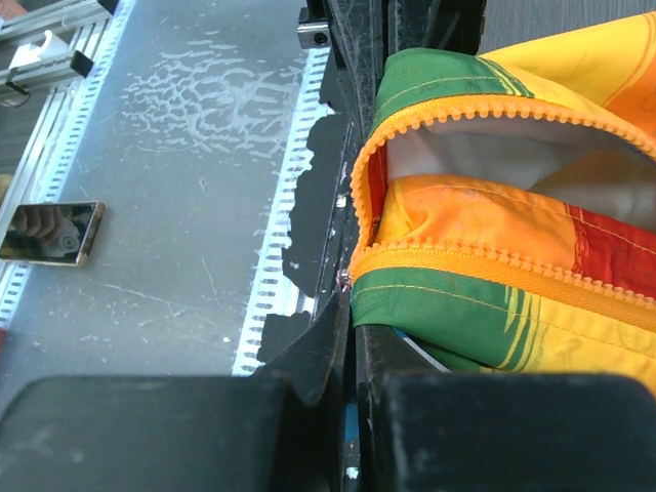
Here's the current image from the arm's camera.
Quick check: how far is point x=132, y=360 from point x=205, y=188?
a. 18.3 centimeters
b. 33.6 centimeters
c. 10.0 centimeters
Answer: a
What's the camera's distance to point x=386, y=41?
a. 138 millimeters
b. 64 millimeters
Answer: a
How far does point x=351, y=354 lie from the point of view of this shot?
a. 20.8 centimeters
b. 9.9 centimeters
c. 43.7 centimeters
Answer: b
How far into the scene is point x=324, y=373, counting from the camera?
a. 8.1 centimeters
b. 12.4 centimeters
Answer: a
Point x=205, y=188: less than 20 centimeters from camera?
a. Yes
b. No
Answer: b
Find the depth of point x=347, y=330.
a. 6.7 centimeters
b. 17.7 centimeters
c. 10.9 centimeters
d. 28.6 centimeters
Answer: c
